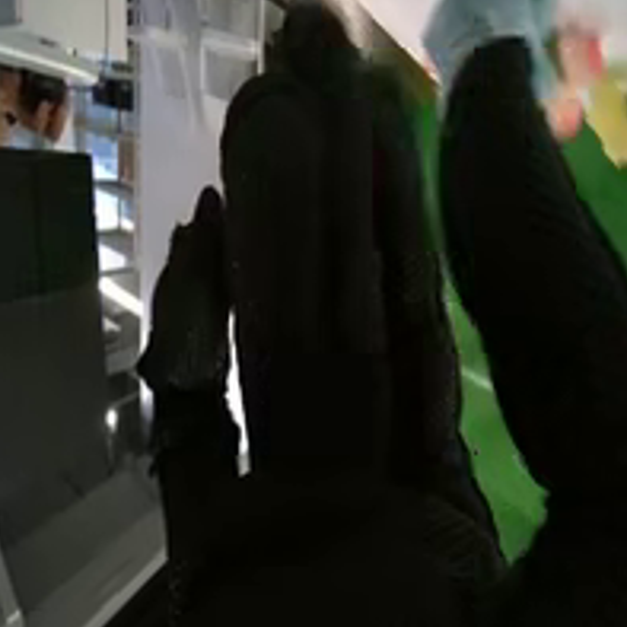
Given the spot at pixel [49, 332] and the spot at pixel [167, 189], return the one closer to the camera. The spot at pixel [49, 332].
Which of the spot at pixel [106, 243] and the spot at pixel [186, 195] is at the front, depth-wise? The spot at pixel [186, 195].
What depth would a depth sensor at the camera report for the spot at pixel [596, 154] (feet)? 3.2 feet.
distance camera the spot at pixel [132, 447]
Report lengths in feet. 11.5 feet.
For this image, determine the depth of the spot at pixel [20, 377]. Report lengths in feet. 2.3 feet.
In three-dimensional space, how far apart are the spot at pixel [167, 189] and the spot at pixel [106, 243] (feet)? 6.5 feet.
